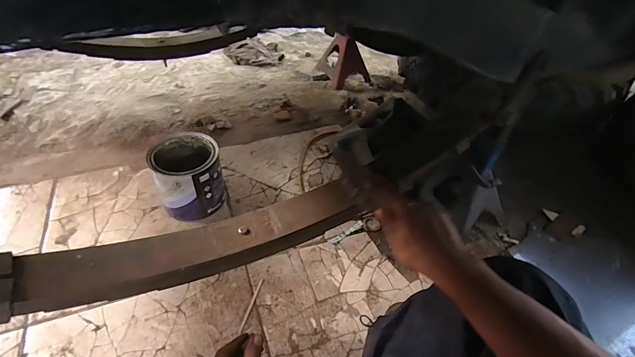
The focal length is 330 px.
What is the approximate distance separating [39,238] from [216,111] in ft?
1.793

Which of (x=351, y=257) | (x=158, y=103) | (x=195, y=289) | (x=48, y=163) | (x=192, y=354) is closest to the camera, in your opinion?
(x=192, y=354)

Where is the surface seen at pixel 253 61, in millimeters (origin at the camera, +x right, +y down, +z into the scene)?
(-249, -456, 1294)

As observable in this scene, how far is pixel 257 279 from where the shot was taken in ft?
2.256

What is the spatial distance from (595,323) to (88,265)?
0.881 m

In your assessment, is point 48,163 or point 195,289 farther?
point 48,163

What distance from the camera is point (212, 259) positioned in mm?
441

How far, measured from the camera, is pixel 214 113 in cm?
102.6

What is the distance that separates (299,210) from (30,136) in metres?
0.866

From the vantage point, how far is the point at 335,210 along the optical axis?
1.661 feet

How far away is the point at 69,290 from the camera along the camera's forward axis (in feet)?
1.187

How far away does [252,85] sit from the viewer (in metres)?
1.173

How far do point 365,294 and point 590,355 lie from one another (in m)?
0.423

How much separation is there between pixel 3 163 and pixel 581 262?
1387 mm

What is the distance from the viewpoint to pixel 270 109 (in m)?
1.057

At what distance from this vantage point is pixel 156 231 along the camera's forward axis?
736 mm

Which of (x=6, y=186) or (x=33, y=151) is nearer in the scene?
(x=6, y=186)

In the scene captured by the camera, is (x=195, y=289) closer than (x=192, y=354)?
No

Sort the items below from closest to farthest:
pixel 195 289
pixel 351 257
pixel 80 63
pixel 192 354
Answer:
pixel 192 354, pixel 195 289, pixel 351 257, pixel 80 63

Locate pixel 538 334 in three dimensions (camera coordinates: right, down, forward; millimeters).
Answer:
(211, 148, 316)

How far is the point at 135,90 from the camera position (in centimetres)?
109.0

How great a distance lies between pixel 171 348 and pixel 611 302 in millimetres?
865

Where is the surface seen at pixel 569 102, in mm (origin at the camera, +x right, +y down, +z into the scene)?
(688, -207, 906)
